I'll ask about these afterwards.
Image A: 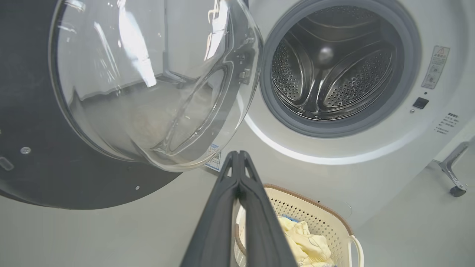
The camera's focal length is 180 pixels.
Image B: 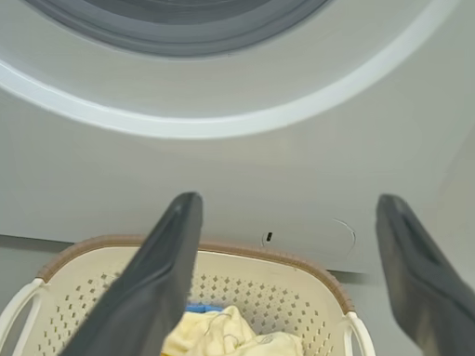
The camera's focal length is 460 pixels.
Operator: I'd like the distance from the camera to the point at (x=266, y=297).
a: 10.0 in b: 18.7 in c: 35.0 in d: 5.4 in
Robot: b
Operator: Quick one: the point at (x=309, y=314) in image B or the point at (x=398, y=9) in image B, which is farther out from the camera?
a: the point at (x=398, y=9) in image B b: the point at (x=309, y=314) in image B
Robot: b
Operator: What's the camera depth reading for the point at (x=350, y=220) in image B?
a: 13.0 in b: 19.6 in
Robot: b
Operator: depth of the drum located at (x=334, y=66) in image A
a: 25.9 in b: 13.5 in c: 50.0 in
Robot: a
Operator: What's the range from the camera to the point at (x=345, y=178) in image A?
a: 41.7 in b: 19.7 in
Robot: b
